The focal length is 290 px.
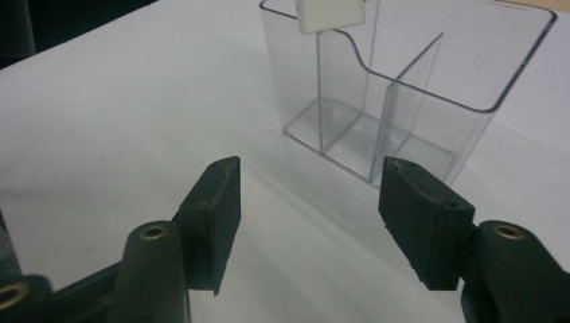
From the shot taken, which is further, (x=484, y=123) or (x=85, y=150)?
(x=85, y=150)

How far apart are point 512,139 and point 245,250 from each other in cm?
20.3

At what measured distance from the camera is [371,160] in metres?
0.182

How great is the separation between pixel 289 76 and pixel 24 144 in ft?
0.851

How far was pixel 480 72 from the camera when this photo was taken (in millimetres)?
158

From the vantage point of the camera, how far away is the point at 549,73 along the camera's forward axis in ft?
0.804

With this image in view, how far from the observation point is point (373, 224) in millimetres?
182

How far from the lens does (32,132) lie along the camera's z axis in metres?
0.277

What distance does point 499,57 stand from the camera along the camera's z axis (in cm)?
14.7

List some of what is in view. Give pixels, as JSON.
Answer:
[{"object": "clear box", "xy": [405, 101]}]

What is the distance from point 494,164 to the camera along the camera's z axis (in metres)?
0.197

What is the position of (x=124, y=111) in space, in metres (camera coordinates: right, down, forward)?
(-0.155, -0.048, 0.282)

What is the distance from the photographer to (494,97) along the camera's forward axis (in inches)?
6.31

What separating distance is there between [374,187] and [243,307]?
0.110 m

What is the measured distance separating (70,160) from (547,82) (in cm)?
40.3

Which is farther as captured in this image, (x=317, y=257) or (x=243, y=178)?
(x=243, y=178)

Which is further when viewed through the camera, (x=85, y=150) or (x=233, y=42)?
(x=233, y=42)

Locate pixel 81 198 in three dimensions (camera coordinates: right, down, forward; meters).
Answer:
(-0.155, 0.029, 0.221)
